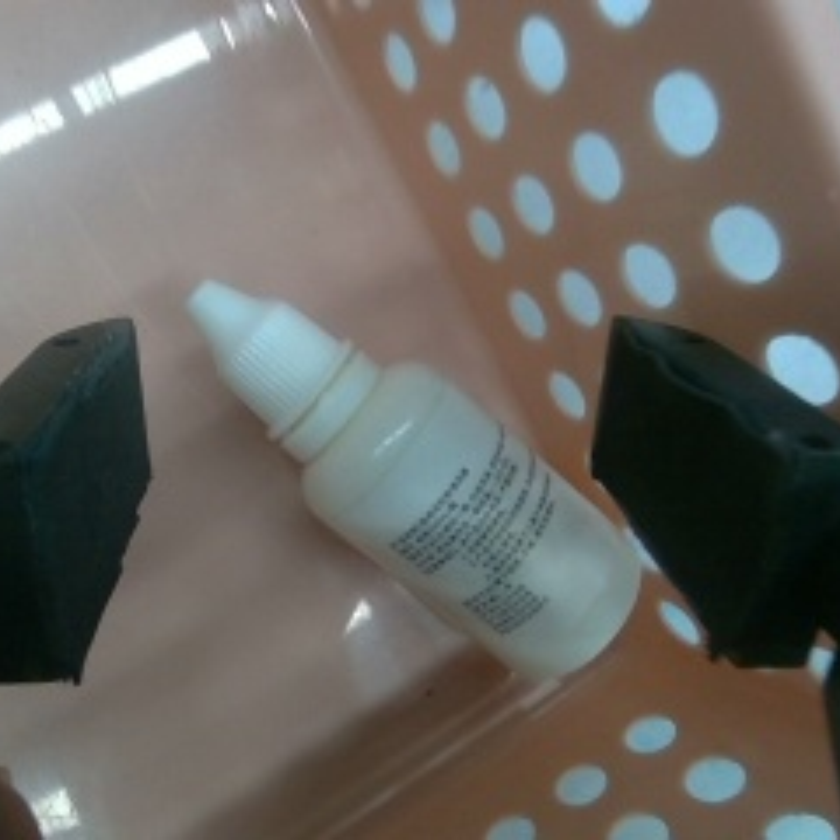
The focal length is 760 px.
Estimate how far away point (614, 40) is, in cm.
8.2
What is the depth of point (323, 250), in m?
0.138
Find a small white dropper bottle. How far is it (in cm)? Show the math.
Position in the image: (428, 484)
Opposite edges: (194, 294), (611, 635)
Apparent size = sqrt((611 - 194)^2 + (635 - 294)^2) = 539 px
Actual size ≈ 8.3 cm
Depth = focal length * actual size / apparent size = 760 * 8.3 / 539 = 11.7 cm
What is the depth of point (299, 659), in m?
0.138
